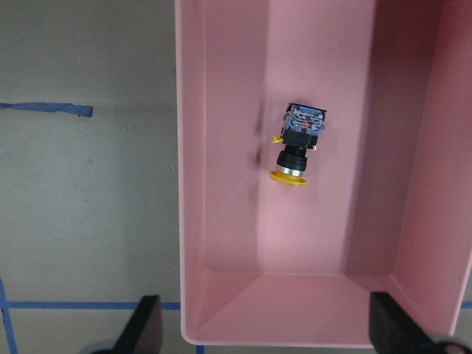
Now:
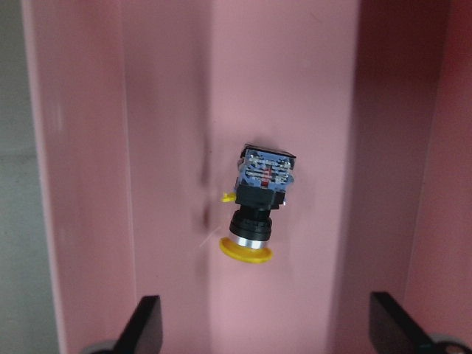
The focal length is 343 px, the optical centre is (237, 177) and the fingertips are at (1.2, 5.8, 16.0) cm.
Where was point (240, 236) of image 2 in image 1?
[285, 167]
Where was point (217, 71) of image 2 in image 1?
[271, 50]
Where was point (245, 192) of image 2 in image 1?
[290, 135]
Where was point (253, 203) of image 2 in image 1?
[295, 144]
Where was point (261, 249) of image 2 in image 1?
[299, 177]
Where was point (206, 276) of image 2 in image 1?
[256, 200]
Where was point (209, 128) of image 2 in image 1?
[263, 92]
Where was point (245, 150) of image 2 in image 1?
[290, 105]
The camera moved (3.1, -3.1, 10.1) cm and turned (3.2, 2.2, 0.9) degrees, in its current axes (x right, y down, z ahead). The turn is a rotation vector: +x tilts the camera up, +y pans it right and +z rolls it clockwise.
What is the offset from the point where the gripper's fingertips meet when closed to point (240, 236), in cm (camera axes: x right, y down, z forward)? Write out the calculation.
In image 1: (285, 167)
Lens distortion: small
With the camera's turn undone = (285, 167) rotated by (-3.2, -2.2, -0.9) degrees = (272, 186)
Parallax in y = 186 - 236 = -50 px
Pixels from centre = 186 - 177 = 9 px
Depth = (focal length * move down - pixels from centre * move ahead) / parallax = (343 * (-3.1) - 9 * 10.1) / (-50) = (-1063.3 - 90.9) / (-50) = -1154.2 / (-50) = 23.1 cm
Right of the camera = (x - centre x) * depth / focal length = (240 - 237) * 23.1 / 343 = 0.2 cm
Down from the camera = (y - centre y) * depth / focal length = (236 - 177) * 23.1 / 343 = 4.0 cm
From the fingertips = (right, down, depth) - fingertips = (0.2, 4.0, 23.1) - (1.2, 5.8, 16.0) = (-1.0, -1.8, 7.1) cm
Between the fingers? no
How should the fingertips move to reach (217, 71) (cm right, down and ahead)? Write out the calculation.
In image 1: (271, 50)
Lens distortion: small
With the camera's turn undone = (271, 50) rotated by (-3.2, -2.2, -0.9) degrees = (255, 71)
Parallax in x = 255 - 217 = 38 px
Pixels from centre = 255 - 237 = 18 px
Depth = (focal length * move right - pixels from centre * move ahead) / parallax = (343 * 3.1 - 18 * 10.1) / 38 = (1063.3 - 181.8) / 38 = 881.5 / 38 = 23.2 cm
Right of the camera = (x - centre x) * depth / focal length = (217 - 237) * 23.2 / 343 = -1.4 cm
Down from the camera = (y - centre y) * depth / focal length = (71 - 177) * 23.2 / 343 = -7.2 cm
From the fingertips = (right, down, depth) - fingertips = (-1.4, -7.2, 23.2) - (1.2, 5.8, 16.0) = (-2.6, -13.0, 7.2) cm
Between the fingers? no
